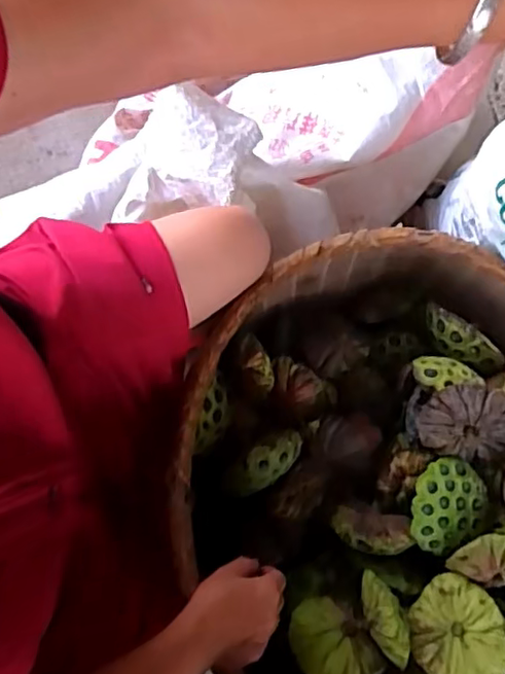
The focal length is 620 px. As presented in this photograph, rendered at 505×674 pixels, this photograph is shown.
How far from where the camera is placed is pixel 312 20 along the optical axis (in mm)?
311

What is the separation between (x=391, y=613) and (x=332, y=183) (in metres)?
0.711

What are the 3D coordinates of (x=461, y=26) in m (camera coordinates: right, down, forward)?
(0.114, -0.170, 0.333)

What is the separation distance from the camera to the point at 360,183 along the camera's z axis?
109.1 centimetres

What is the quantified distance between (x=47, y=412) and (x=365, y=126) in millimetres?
720

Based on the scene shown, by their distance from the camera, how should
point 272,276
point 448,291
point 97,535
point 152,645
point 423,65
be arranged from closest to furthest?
1. point 152,645
2. point 97,535
3. point 272,276
4. point 448,291
5. point 423,65

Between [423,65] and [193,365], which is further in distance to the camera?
[423,65]

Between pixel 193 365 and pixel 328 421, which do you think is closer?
pixel 193 365

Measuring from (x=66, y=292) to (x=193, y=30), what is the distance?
12.92 inches

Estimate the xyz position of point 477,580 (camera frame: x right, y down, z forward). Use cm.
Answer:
(24.3, 26.3, 67.3)

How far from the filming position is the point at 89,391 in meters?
0.645

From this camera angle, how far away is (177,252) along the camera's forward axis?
0.587m

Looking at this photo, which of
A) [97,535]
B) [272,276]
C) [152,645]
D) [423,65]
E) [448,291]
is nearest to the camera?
[152,645]

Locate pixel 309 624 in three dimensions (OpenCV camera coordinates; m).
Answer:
(0.063, 0.319, 0.700)

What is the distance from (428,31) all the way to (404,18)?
2.3cm

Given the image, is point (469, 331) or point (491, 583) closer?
point (491, 583)

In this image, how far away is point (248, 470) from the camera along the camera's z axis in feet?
2.274

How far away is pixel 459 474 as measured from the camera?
70.7 cm

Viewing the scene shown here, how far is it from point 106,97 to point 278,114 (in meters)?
0.730

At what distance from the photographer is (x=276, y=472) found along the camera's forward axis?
71.3 cm

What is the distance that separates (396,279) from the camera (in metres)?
0.848

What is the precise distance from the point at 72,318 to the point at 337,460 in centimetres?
37.0

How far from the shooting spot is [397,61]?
94.1 cm
